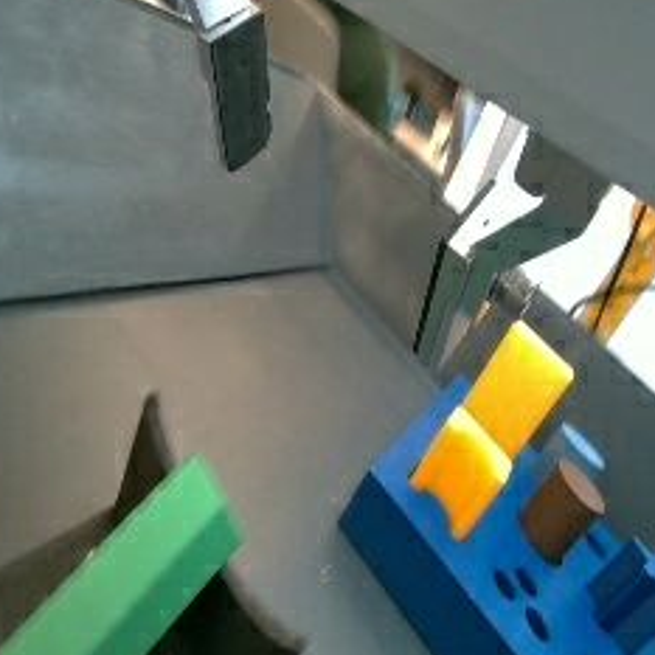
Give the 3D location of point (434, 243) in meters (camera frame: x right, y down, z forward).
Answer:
(0.141, -0.084, 0.586)

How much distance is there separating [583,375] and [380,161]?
323 mm

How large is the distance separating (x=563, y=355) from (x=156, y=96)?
491 mm

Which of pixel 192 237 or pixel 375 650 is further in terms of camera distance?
pixel 192 237

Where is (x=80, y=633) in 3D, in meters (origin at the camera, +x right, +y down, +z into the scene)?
(-0.092, 0.086, 0.160)

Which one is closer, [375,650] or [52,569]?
[52,569]

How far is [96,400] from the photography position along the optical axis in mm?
299

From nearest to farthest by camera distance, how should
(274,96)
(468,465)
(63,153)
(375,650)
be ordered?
(375,650) < (468,465) < (63,153) < (274,96)

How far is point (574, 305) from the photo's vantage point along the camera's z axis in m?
0.57

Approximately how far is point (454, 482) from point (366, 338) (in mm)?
246

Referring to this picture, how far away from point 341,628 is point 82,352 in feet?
0.77

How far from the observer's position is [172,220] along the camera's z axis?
424mm

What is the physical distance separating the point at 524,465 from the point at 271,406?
259 millimetres

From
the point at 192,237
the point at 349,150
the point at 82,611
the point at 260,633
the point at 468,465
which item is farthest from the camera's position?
the point at 349,150

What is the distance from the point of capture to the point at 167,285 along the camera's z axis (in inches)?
16.59

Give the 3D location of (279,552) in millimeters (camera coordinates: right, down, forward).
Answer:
(-33, 116, 301)

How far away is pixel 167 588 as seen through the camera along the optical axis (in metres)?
0.17

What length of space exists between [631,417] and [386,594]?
0.33 metres

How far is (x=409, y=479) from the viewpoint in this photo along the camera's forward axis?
337 mm

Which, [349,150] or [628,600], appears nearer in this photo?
[628,600]

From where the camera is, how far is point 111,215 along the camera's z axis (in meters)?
0.37

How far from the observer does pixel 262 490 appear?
0.33 m

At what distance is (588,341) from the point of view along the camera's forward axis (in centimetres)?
50.6
